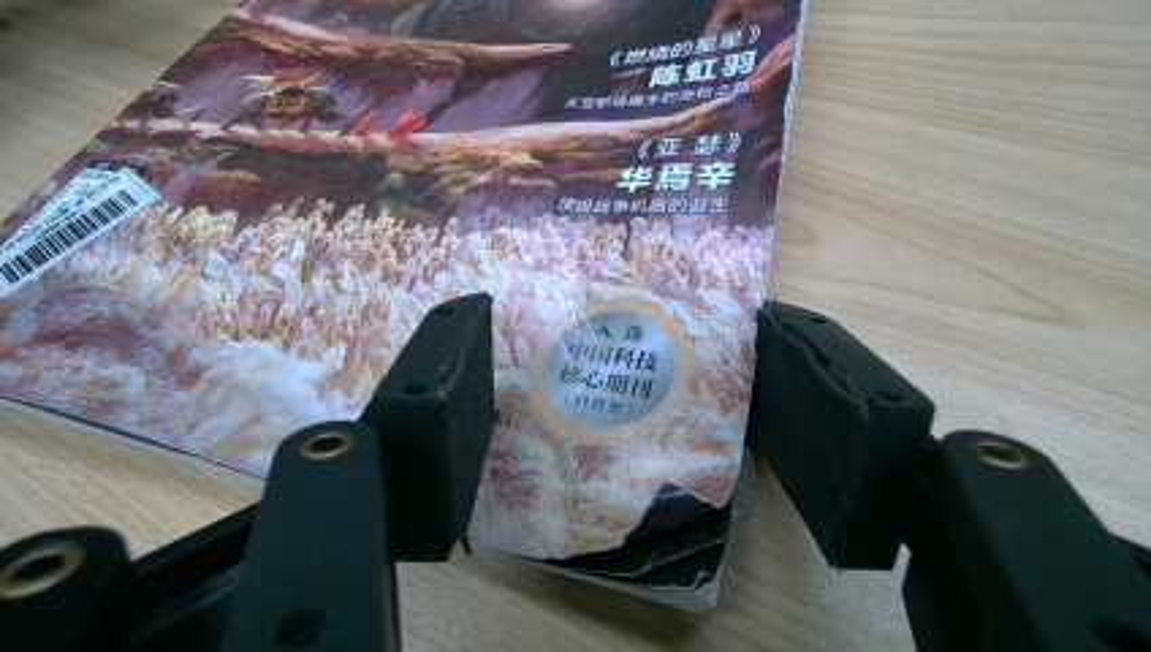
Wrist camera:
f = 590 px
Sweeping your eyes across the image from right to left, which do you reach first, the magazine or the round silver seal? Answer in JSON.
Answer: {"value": "the round silver seal"}
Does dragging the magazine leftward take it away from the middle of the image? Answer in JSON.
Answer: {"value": "yes"}
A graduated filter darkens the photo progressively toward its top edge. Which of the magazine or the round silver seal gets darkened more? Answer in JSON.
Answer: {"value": "the magazine"}
